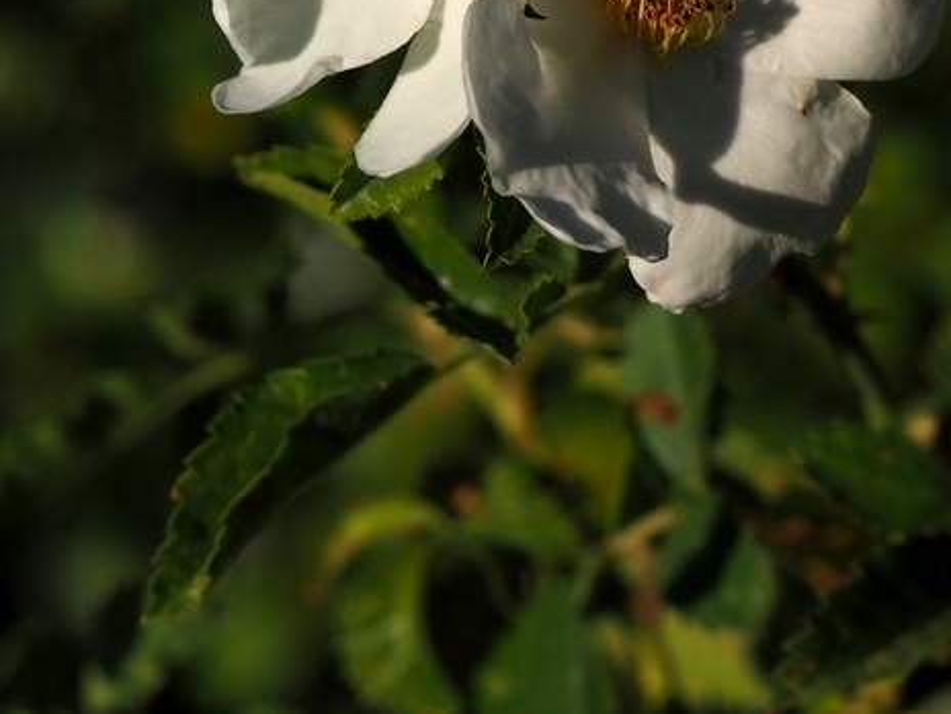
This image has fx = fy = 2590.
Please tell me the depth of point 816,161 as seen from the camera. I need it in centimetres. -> 19
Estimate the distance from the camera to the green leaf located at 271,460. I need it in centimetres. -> 20
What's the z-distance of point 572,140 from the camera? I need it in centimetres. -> 19
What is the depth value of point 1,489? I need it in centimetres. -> 24
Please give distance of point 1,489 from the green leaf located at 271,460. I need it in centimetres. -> 5
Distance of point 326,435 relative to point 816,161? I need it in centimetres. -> 4
